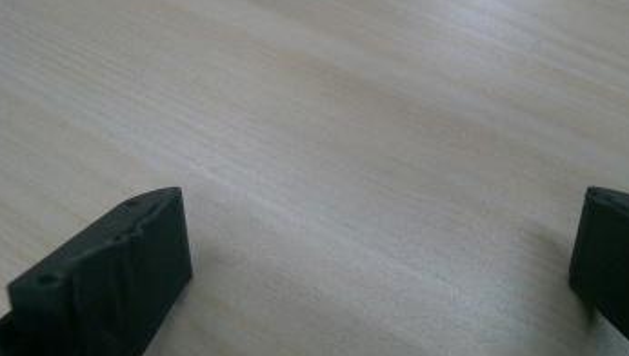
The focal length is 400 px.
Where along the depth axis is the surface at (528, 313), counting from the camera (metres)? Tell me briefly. The camera is 0.097 metres from the surface at (528, 313).
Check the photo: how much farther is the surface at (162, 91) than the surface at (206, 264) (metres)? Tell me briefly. My estimate is 0.024 metres.
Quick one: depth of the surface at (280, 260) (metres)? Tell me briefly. About 0.107 metres.
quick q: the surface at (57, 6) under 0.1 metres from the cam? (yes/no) No
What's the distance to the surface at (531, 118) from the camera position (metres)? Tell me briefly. Estimated at 0.119 metres.
